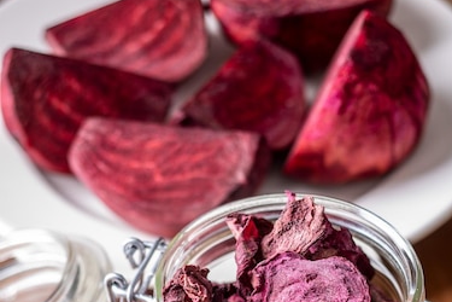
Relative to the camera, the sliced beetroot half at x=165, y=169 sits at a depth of 60.9 centimeters.
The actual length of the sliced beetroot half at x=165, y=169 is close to 7.2 centimeters.
